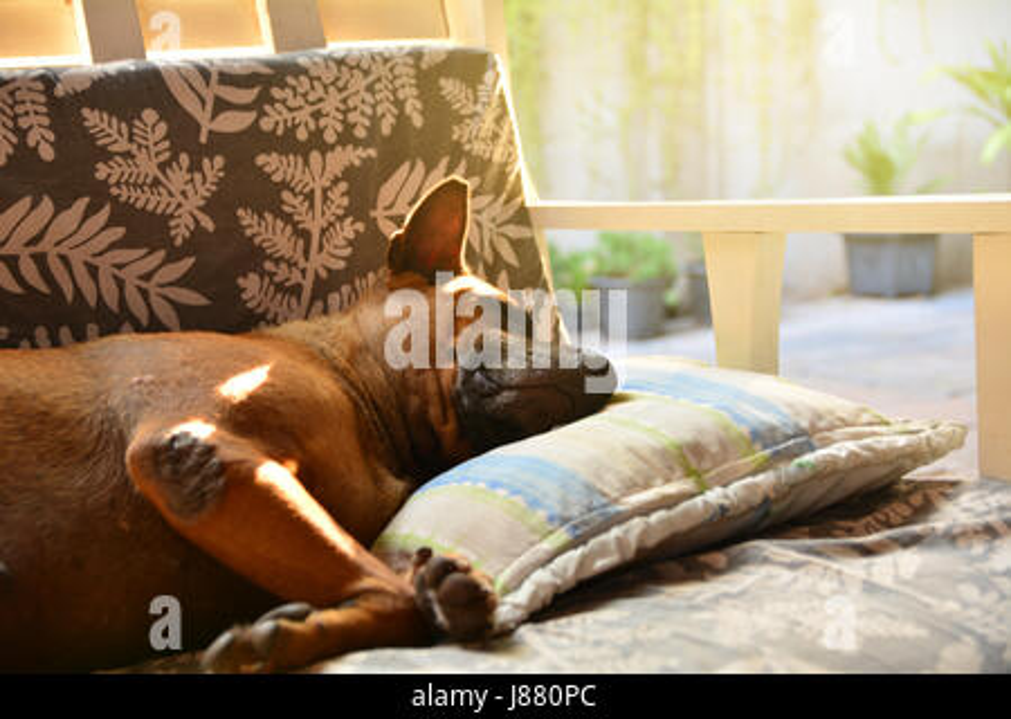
real length of the potted plant at x=888, y=180 in metres? Just the number.
=> 0.5
Grasp planning: width of the potted plant at x=888, y=180 in metres? Just the number.
=> 0.3
Estimate the distance between the camera and the potted plant at x=888, y=180. (Unit: metres) Just the number.
=> 4.7
